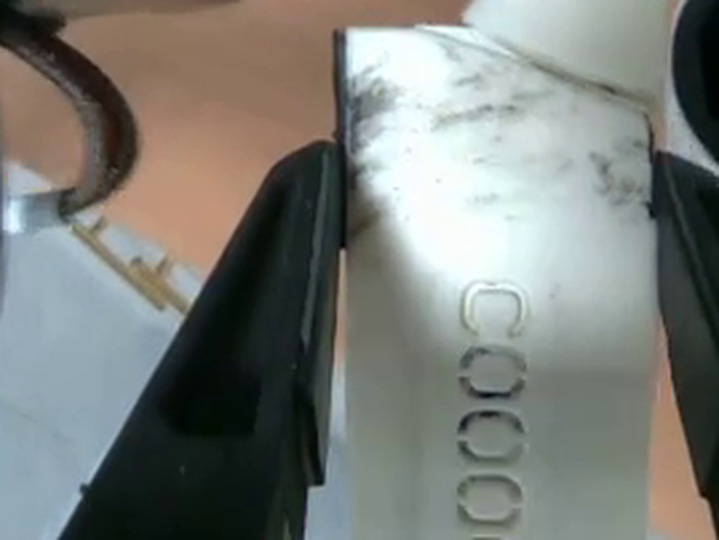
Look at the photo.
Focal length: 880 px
### In three-dimensional space, how far apart are pixel (287, 70) and pixel (177, 38) in meters?
0.113m

### which one is more distant pixel (12, 364) or pixel (151, 100)
pixel (12, 364)

### How far from the camera would you say pixel (287, 70) is in meters?
0.610m

### how far is it pixel (295, 41) to pixel (140, 207)
(Unit: meters)
0.162m

